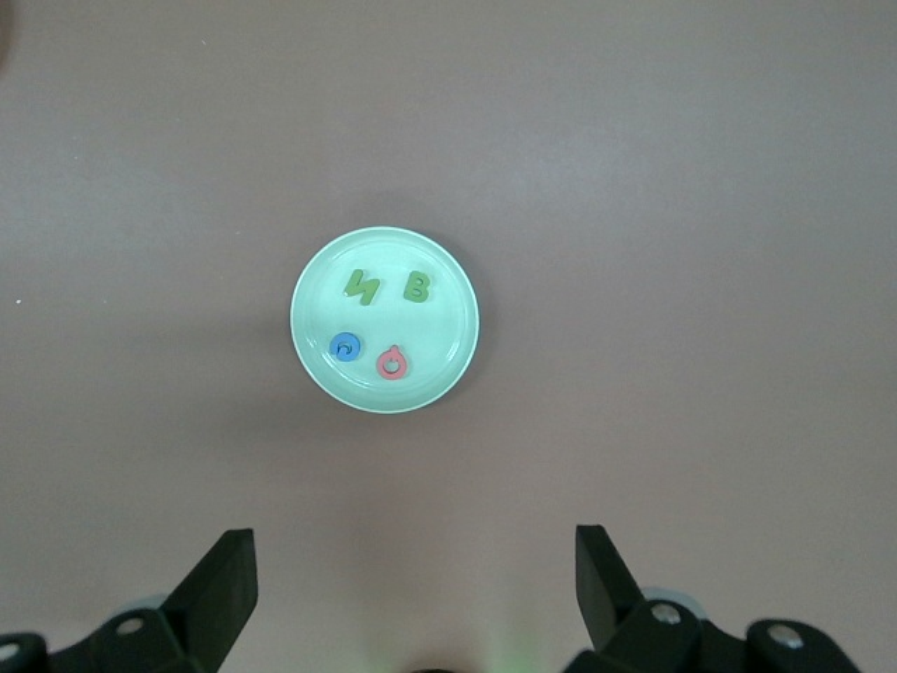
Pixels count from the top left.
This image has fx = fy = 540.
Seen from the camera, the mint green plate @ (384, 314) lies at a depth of 589 mm.
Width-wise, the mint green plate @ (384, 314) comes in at 197 mm.
